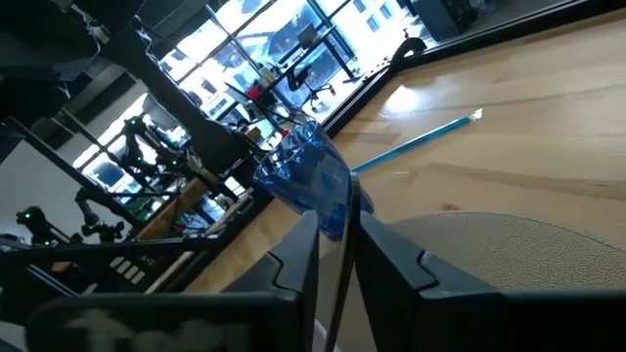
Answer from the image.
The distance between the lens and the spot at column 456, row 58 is 50.5cm.
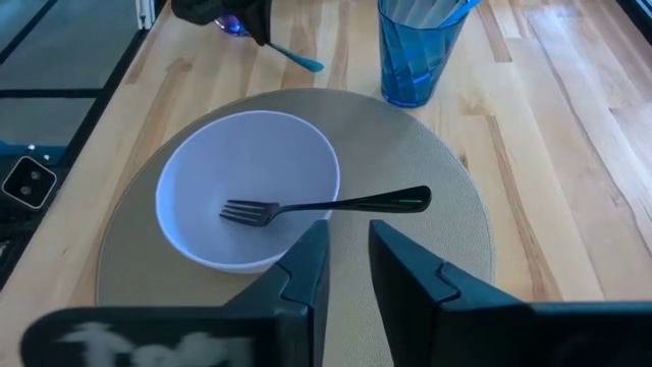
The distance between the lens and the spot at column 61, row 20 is 215.1cm.
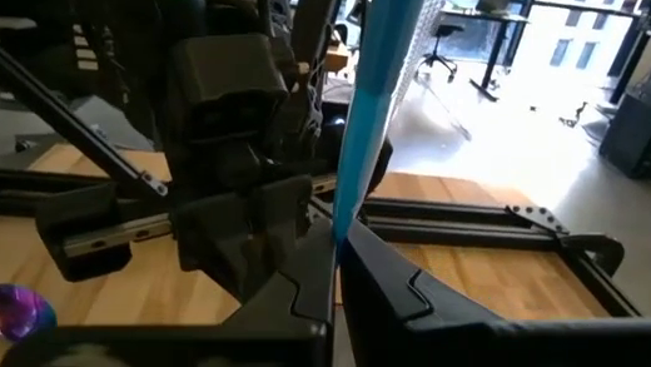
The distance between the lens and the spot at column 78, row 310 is 36.2cm.
